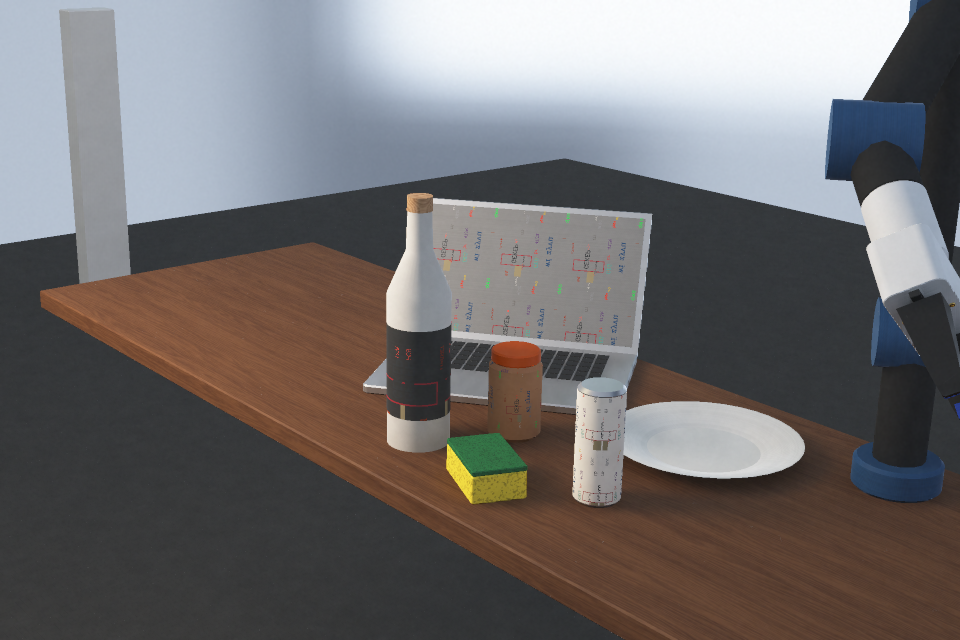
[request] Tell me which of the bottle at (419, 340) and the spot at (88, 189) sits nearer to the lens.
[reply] bottle at (419, 340)
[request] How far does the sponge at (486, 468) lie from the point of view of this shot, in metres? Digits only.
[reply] 1.43
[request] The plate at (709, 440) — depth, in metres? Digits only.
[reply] 1.61
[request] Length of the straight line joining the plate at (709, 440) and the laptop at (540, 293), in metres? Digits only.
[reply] 0.41
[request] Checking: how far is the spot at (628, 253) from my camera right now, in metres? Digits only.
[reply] 1.91
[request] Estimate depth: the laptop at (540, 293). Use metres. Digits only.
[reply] 1.92
